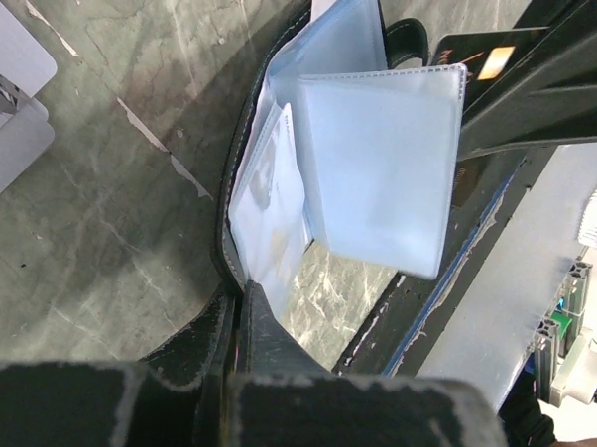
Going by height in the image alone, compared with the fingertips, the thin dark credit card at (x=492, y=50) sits higher.
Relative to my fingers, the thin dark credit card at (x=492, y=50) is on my right.
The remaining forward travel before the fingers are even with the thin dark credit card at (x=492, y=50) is 54 millimeters.
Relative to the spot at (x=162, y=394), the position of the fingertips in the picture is higher.
